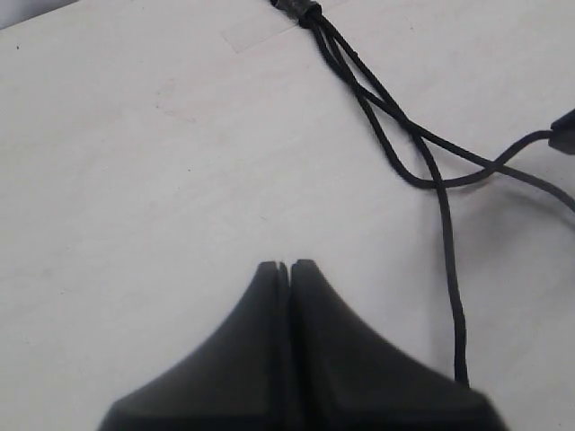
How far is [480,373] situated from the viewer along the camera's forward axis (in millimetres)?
303

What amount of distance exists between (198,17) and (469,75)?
266 millimetres

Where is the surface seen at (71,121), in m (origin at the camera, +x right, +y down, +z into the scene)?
(-0.183, -0.063, 0.381)

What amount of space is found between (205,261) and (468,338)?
0.643 ft

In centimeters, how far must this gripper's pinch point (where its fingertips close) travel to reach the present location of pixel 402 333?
21.9

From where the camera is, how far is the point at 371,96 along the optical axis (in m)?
0.40

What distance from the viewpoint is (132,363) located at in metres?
0.30

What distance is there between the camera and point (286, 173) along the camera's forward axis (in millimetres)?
365

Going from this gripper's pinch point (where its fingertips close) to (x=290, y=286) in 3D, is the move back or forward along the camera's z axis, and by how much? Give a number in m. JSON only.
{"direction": "back", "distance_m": 0.017}

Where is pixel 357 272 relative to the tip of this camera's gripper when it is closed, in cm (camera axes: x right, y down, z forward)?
(5.2, 2.6, 21.1)

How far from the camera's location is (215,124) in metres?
0.38

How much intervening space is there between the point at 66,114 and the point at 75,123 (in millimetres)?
13

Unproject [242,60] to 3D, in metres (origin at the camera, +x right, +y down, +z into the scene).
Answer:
(-0.041, -0.127, 0.416)

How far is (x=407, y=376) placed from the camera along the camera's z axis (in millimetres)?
63

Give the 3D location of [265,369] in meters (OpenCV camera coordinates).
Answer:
(-0.003, 0.026, 0.066)

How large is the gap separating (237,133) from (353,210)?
0.392 ft

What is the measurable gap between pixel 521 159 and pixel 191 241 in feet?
0.93

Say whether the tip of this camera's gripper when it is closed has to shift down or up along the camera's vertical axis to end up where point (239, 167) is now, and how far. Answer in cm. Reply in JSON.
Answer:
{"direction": "up", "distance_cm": 5.5}

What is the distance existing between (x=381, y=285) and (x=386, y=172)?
0.10m

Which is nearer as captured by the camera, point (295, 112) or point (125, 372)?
point (125, 372)

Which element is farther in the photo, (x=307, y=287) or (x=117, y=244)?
(x=117, y=244)

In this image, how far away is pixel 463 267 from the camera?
0.34 metres

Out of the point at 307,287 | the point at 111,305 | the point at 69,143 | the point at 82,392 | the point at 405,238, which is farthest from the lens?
the point at 69,143

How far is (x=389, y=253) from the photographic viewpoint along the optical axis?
33.8 cm

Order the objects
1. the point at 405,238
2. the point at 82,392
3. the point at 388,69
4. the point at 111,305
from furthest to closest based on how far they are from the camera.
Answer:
the point at 388,69 → the point at 405,238 → the point at 111,305 → the point at 82,392

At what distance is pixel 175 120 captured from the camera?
1.263 ft

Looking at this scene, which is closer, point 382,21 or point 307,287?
point 307,287
